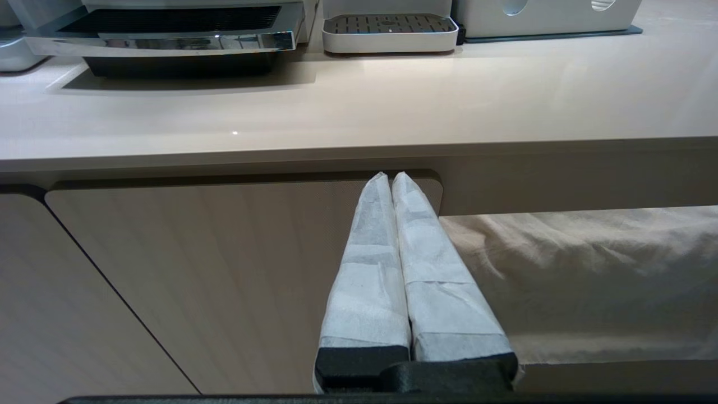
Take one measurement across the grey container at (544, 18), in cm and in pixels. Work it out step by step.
Real span ≈ 28.5 cm
Edges: (456, 18), (633, 18)
Span in the image = 633 − 456 = 177 px
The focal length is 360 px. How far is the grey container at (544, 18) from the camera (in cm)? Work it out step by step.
Distance from the camera = focal length × real span / span in the image = 360 × 28.5 / 177 = 58.0 cm
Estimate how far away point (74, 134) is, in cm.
36.6
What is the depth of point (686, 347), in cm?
71.2
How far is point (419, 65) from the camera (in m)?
0.48
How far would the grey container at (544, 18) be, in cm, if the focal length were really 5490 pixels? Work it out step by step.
Distance from the camera = focal length × real span / span in the image = 5490 × 28.5 / 177 = 884.0 cm
